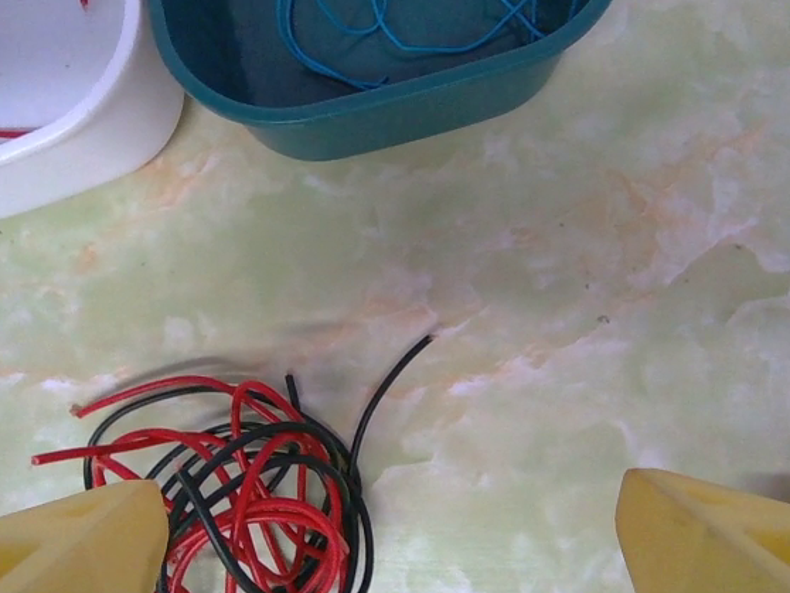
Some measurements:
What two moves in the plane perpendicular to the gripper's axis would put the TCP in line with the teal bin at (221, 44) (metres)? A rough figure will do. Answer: left 0.07, then up 0.07
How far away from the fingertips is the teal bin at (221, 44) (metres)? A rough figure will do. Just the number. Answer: 0.22
